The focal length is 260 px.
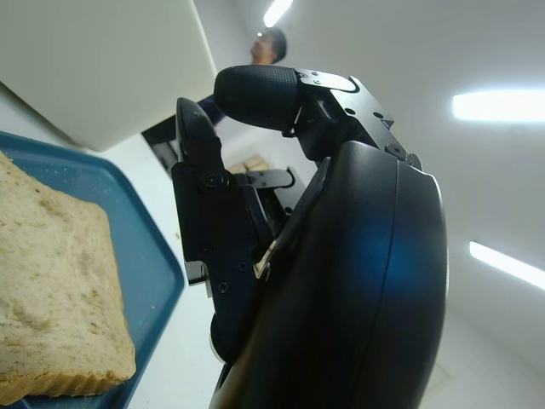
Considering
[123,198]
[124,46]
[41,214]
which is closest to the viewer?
[41,214]

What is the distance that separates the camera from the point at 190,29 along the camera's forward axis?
225 mm

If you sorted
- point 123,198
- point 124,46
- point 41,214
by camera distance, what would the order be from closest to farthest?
point 41,214 → point 124,46 → point 123,198

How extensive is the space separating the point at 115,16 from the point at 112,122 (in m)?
0.09

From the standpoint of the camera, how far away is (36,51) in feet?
0.58

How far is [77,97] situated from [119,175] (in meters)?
0.10

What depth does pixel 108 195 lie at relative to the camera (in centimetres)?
25.9

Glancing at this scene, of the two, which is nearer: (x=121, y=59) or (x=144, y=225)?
(x=121, y=59)

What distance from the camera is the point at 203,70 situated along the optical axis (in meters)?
0.26

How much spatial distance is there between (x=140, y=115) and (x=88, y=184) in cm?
8.4

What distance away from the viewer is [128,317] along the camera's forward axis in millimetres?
191

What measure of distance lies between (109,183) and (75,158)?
5.3cm

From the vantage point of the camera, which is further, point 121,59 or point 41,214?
point 121,59

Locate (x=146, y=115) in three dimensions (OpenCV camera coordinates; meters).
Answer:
(-0.122, -0.088, 0.262)

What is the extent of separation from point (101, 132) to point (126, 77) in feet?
0.20

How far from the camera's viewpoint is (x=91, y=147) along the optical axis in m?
0.26

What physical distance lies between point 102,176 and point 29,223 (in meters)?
0.15

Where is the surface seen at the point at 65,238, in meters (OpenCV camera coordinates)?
(-0.115, 0.021, 0.147)

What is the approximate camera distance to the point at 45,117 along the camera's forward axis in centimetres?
21.2

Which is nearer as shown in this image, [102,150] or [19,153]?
[19,153]

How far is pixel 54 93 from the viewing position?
0.20m

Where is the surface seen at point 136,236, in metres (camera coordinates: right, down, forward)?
(-0.136, 0.037, 0.272)

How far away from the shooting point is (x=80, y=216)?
17.0 cm
